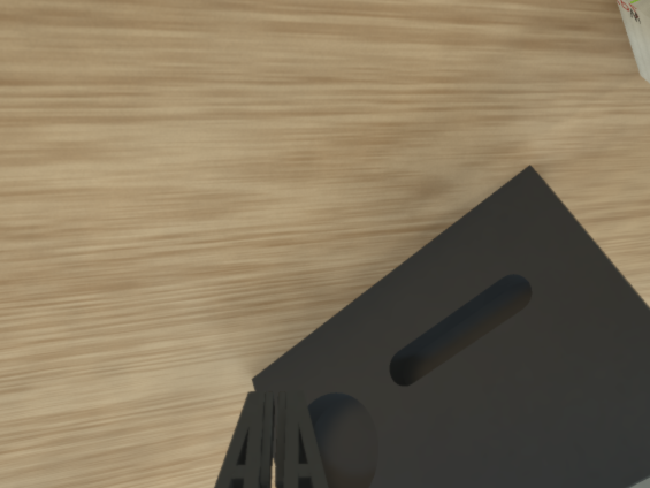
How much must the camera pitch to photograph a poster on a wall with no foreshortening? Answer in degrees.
38
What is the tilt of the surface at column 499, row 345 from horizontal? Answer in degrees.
90
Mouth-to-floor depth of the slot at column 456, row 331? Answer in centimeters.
1
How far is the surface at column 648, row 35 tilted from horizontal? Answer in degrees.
90
